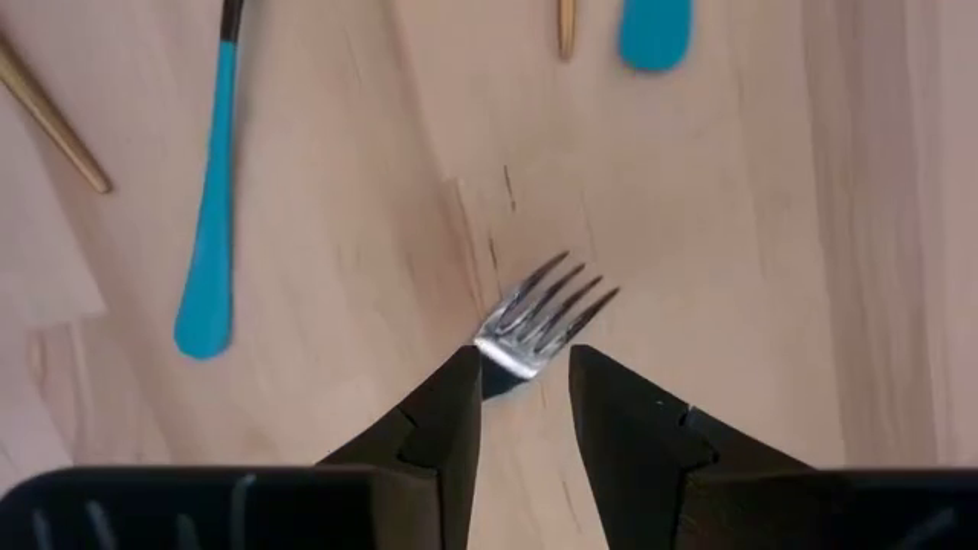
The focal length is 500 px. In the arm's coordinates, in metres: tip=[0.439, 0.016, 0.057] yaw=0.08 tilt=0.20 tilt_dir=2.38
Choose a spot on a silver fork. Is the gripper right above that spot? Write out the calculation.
Silver fork: pixel (524, 335)
Where the gripper would land: (543, 297)
Offset right in the image ≈ -0.005 m
Offset up in the image ≈ -0.013 m
Image right, in the arm's axes = (cos(yaw), sin(yaw)) = (cos(0.08), sin(0.08)) = (0.997, 0.080)
Image up, in the arm's axes = (-sin(yaw), cos(yaw)) = (-0.080, 0.997)
Move = offset right × image right + offset up × image up = -0.005 × (0.997, 0.080) + (-0.013) × (-0.080, 0.997) = (-0.004, -0.013) m
New position = tip + move = (0.439, 0.016) + (-0.004, -0.013) = (0.435, 0.003) m
Distance to move = √((-0.004)² + (-0.013)²) = 0.014 m
Lined up (within 0.02 m)? 0.014 < 0.02, so yes
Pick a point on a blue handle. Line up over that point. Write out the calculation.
Blue handle: pixel (202, 330)
Where the gripper would land: (543, 297)
Offset right in the image ≈ -0.124 m
Offset up in the image ≈ -0.016 m
Image right, in the arm's axes = (cos(yaw), sin(yaw)) = (cos(0.08), sin(0.08)) = (0.997, 0.080)
Image up, in the arm's axes = (-sin(yaw), cos(yaw)) = (-0.080, 0.997)
Move = offset right × image right + offset up × image up = -0.124 × (0.997, 0.080) + (-0.016) × (-0.080, 0.997) = (-0.122, -0.026) m
New position = tip + move = (0.439, 0.016) + (-0.122, -0.026) = (0.317, -0.010) m
Distance to move = √((-0.122)² + (-0.026)²) = 0.125 m
Lined up to begin with (within 0.02 m)? 0.125 ≥ 0.02, so no
